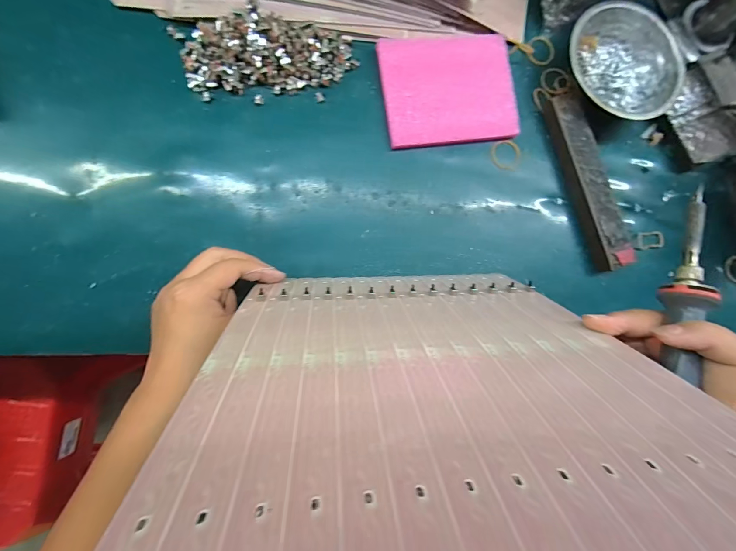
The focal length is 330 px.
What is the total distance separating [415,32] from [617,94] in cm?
23.2

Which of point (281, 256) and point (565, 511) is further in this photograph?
point (281, 256)

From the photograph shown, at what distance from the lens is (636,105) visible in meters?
0.364

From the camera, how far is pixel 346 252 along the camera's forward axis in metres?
0.329

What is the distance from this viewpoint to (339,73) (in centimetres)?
33.7

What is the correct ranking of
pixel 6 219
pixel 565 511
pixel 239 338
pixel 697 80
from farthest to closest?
pixel 697 80 > pixel 6 219 > pixel 239 338 > pixel 565 511

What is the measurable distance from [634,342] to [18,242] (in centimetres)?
50.1

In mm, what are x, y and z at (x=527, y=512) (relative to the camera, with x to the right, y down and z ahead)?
(51, 75, 103)

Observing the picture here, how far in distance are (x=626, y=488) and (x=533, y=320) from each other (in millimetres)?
126

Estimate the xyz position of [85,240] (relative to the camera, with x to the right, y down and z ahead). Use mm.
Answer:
(-257, -32, 305)

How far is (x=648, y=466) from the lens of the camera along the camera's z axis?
11.8 centimetres

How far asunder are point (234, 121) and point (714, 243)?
1.834ft

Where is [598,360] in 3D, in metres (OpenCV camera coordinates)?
(0.127, 0.047, 0.178)

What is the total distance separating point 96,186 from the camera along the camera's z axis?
307mm

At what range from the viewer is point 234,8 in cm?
31.7

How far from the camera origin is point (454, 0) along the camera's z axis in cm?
33.0

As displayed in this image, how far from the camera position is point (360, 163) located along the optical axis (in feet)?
1.103

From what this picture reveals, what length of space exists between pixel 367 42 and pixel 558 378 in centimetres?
35.8

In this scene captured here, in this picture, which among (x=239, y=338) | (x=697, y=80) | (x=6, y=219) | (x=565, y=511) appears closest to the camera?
(x=565, y=511)

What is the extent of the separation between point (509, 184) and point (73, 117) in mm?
431

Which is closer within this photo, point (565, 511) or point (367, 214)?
point (565, 511)

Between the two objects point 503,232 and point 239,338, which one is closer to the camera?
point 239,338

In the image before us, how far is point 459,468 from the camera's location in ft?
0.386
